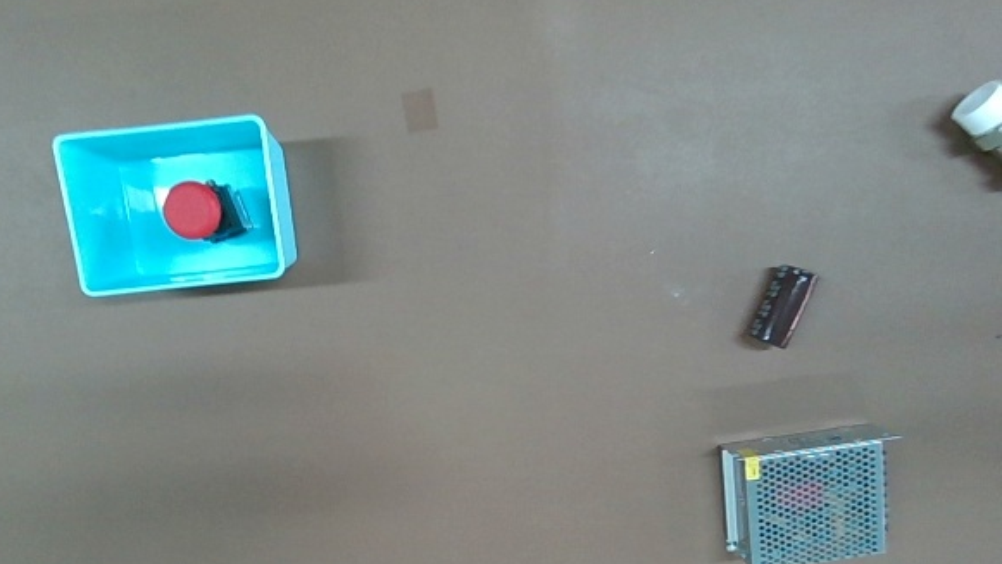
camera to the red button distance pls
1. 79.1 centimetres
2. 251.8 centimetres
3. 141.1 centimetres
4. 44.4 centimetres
4
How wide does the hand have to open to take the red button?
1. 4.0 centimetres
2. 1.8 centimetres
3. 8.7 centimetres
1
